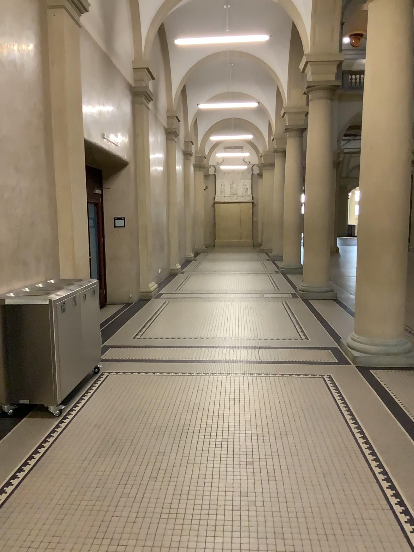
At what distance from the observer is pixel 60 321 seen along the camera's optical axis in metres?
3.86

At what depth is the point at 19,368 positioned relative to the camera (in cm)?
384

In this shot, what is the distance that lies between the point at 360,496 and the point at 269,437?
832mm

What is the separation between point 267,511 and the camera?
2.55 meters

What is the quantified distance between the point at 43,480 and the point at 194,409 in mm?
1381

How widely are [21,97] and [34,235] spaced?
1.30 metres

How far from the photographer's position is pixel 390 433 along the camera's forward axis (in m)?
3.39

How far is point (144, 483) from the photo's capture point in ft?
9.25

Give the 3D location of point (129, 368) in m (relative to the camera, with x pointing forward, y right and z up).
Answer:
(4.95, -0.83, -1.07)

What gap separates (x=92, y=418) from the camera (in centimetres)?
373

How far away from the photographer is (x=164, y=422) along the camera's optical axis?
364 cm

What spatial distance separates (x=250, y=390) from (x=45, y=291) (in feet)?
6.95

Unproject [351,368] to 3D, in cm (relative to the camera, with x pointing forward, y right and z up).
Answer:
(480, 152, -103)

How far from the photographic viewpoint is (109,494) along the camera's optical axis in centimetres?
271

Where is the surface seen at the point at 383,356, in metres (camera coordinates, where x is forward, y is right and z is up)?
(4.86, 1.89, -0.91)

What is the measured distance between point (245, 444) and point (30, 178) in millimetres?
3158

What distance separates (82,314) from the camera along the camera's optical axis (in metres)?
4.51

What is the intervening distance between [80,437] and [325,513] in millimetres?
1831
